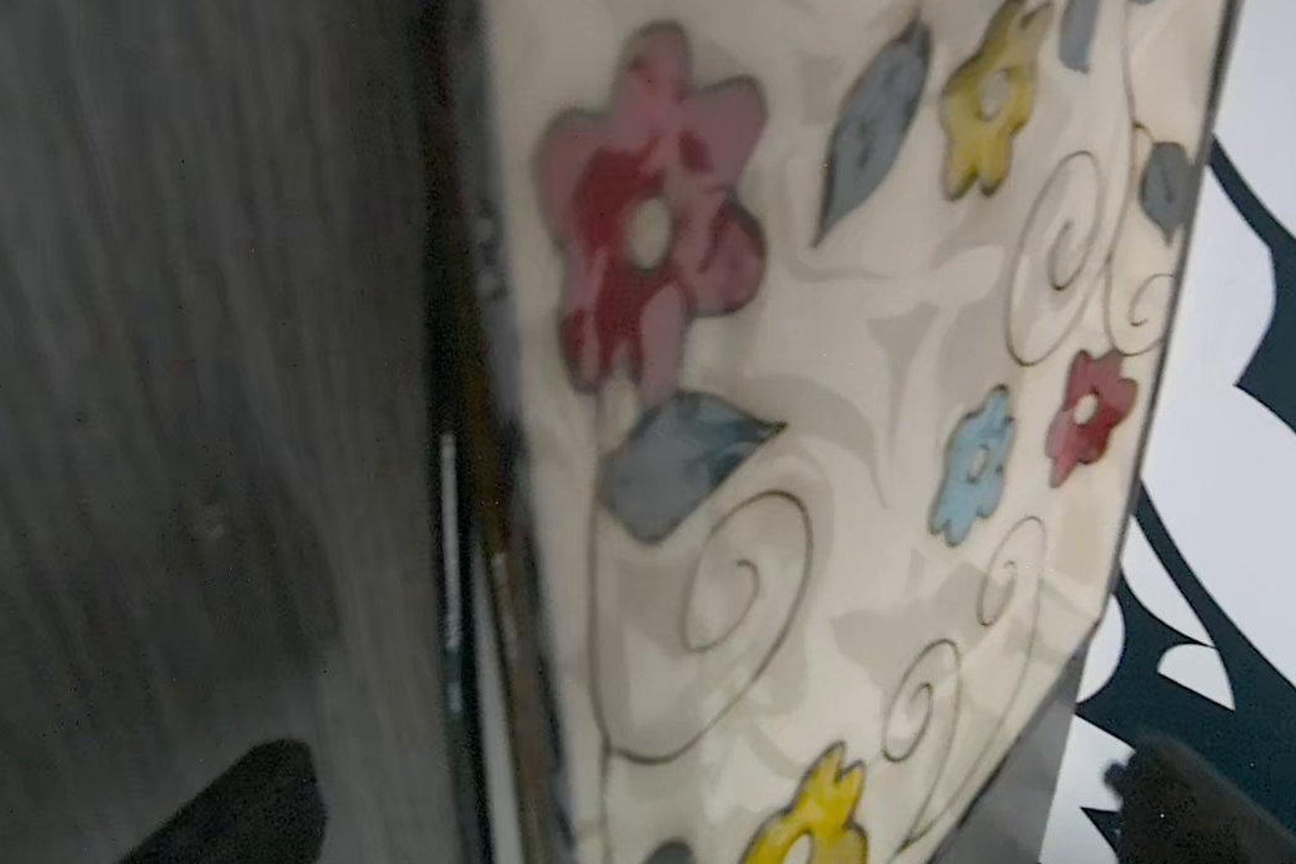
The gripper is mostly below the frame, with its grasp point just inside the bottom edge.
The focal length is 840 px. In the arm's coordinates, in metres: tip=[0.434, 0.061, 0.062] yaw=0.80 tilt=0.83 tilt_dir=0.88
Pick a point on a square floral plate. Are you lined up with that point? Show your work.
Square floral plate: pixel (840, 376)
Where the gripper would land if lowered straight down: (610, 724)
Error right in the image ≈ 0.054 m
Error up in the image ≈ 0.023 m
Image right, in the arm's axes = (cos(yaw), sin(yaw)) = (cos(0.80), sin(0.80)) = (0.697, 0.717)
Image up, in the arm's axes = (-sin(yaw), cos(yaw)) = (-0.717, 0.697)
Move = error right × image right + error up × image up = 0.054 × (0.697, 0.717) + 0.023 × (-0.717, 0.697) = (0.021, 0.055) m
Target = tip + move = (0.434, 0.061) + (0.021, 0.055) = (0.455, 0.116) m
Length of the move = √(0.021² + 0.055²) = 0.059 m
Lined up (within 0.02 m)? 0.059 ≥ 0.02, so no
